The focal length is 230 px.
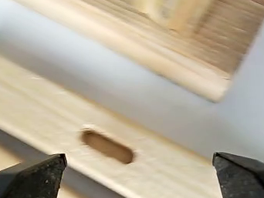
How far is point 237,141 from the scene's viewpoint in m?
0.140

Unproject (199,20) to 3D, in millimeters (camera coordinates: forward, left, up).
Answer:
(154, -41, 47)

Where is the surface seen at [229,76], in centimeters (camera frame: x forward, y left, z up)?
(13.7, -5.5, 1.2)

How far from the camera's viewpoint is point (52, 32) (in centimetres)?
18.1

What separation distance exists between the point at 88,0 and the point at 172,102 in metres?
0.084

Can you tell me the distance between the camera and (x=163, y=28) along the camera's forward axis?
154 mm

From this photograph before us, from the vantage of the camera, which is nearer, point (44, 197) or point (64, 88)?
point (44, 197)

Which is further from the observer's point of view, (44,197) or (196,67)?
(196,67)

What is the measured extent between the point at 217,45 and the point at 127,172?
8.9 cm

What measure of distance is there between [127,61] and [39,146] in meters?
0.083

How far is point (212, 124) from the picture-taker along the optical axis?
145 millimetres

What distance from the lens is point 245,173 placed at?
0.071 m

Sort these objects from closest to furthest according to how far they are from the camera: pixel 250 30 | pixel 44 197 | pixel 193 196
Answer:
1. pixel 44 197
2. pixel 193 196
3. pixel 250 30

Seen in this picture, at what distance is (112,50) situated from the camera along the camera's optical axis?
0.575ft

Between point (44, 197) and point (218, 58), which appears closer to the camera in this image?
point (44, 197)

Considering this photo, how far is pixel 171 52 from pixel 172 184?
0.077m

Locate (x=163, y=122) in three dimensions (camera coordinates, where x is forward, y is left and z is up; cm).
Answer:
(14.6, -2.0, -1.5)

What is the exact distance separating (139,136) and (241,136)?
0.206 ft

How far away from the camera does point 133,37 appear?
0.156m

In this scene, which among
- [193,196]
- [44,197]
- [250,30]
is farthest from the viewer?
[250,30]

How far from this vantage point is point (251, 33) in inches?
5.94

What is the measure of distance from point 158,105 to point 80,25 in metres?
0.081

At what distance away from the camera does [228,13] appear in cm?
15.6
